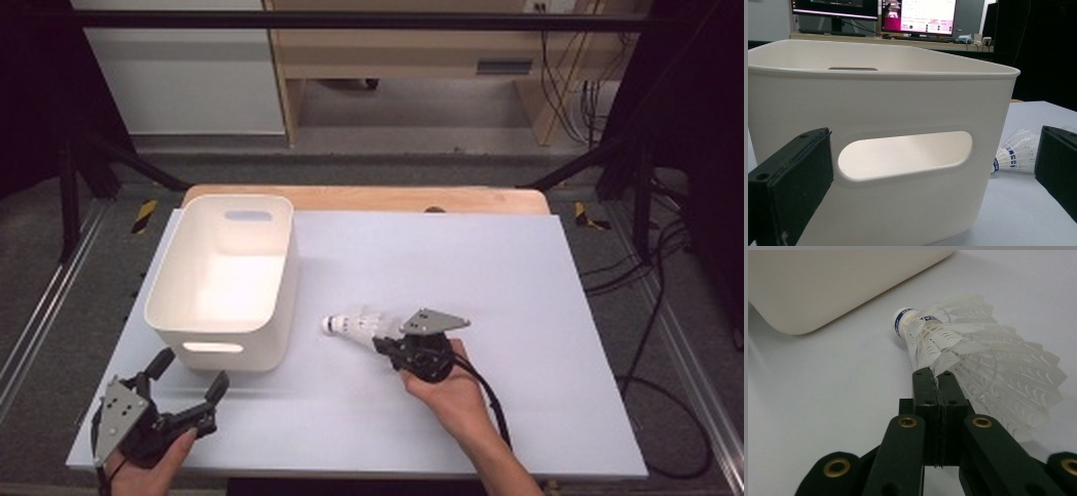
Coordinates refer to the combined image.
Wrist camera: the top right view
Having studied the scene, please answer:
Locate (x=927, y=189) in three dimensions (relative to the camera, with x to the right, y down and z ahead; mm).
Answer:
(10, 45, 152)

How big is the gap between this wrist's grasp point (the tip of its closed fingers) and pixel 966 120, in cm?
3.8

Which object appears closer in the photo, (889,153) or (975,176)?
(975,176)

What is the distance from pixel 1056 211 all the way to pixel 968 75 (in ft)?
0.685

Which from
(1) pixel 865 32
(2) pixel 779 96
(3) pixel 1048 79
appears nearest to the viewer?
(2) pixel 779 96

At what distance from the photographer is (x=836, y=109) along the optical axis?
0.108 meters

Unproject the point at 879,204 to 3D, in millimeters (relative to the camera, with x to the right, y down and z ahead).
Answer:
(-21, 52, 142)

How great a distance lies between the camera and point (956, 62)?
0.784 feet

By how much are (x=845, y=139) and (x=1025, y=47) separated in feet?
5.257

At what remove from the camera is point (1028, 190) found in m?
0.271

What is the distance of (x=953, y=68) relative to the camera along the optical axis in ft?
0.799

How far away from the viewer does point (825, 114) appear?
0.352 ft

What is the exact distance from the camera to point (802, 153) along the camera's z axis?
0.069m

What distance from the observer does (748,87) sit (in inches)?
3.93

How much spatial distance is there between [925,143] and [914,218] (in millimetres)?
166

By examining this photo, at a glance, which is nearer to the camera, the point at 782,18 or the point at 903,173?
the point at 903,173

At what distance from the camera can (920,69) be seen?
318 millimetres

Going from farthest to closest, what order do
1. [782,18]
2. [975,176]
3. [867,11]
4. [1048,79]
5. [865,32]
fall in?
[865,32]
[867,11]
[1048,79]
[782,18]
[975,176]

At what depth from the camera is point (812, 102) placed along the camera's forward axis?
0.103 metres

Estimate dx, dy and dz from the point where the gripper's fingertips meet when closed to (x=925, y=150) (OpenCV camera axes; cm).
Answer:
(0.9, 3.2, 20.2)

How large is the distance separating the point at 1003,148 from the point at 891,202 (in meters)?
0.215

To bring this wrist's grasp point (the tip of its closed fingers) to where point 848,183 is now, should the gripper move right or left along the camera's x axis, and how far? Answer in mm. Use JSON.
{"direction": "left", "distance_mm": 45}

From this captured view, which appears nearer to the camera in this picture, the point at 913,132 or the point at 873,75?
the point at 873,75

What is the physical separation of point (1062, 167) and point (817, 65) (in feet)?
1.072

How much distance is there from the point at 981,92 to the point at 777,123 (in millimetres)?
112

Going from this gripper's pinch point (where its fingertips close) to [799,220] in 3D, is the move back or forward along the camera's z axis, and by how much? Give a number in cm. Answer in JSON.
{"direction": "back", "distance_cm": 4.9}

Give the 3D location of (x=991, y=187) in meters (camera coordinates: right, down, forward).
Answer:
(0.096, 0.079, 0.273)
